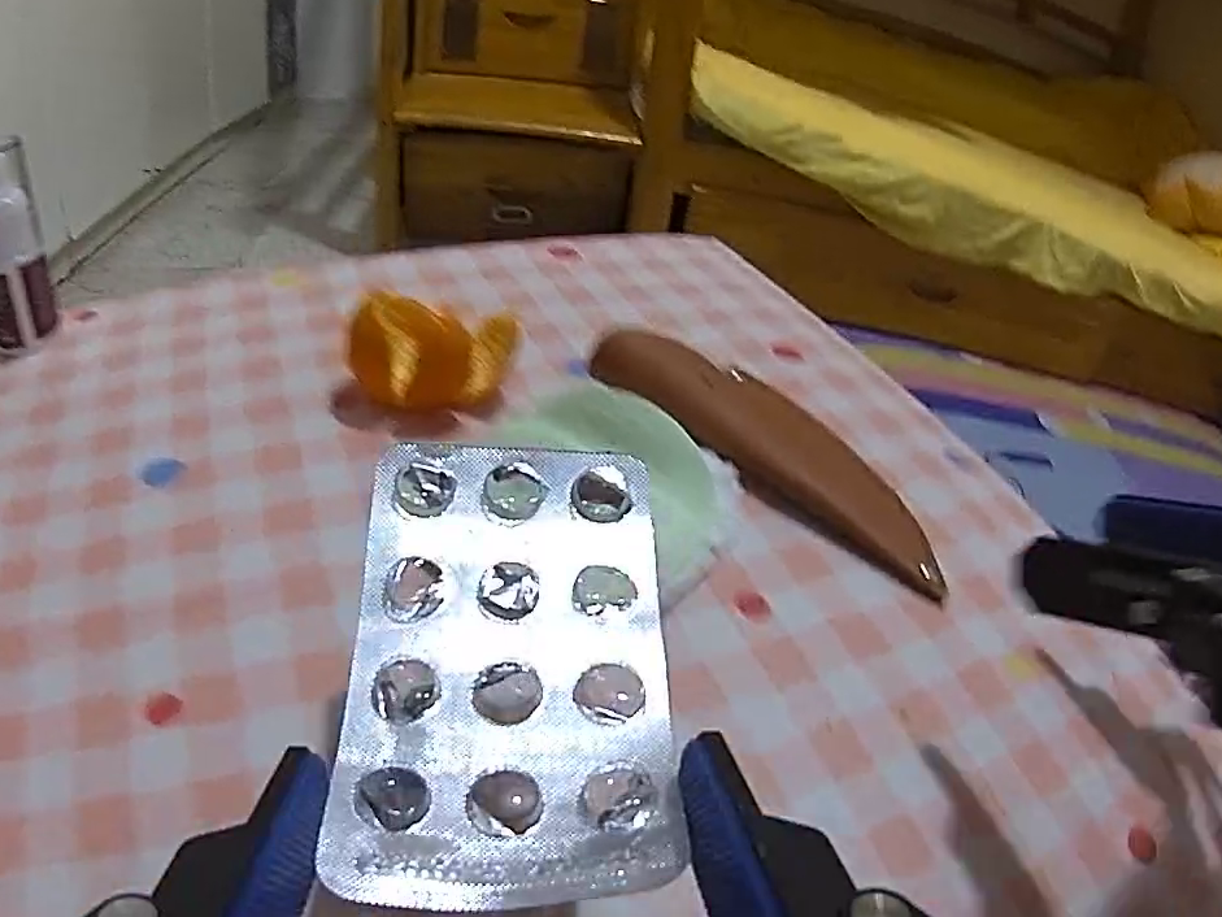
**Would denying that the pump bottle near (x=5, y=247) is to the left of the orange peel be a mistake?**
Yes

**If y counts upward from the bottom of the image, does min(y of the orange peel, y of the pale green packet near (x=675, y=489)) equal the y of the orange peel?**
No

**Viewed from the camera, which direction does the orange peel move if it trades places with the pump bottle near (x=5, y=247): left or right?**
Left

